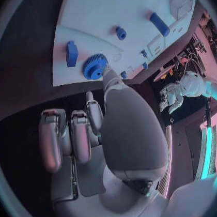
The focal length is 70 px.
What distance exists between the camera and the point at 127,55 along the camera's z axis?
172mm

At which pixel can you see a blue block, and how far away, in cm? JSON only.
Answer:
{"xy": [71, 54], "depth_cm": 6.9}

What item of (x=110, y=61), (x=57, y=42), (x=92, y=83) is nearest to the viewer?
(x=57, y=42)

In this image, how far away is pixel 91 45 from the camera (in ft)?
0.320

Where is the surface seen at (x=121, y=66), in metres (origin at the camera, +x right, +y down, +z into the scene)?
(0.042, -0.111, 0.211)

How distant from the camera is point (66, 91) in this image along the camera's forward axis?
18.4 centimetres

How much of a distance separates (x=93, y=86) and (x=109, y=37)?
0.596ft

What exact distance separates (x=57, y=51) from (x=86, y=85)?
15.0 cm

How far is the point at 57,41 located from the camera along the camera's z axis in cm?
6.4

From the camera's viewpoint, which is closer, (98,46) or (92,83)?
(98,46)

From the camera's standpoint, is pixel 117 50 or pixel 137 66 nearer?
pixel 117 50

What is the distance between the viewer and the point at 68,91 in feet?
0.627

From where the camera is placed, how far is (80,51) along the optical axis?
0.321 feet

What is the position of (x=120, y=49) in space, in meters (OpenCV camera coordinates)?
(0.028, -0.110, 0.140)

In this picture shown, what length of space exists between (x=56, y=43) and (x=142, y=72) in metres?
0.441

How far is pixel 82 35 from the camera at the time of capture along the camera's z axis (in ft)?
0.239

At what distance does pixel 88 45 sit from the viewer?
0.314ft

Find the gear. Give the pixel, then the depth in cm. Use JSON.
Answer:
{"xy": [94, 66], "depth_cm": 13.1}

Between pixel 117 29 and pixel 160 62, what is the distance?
0.475 metres
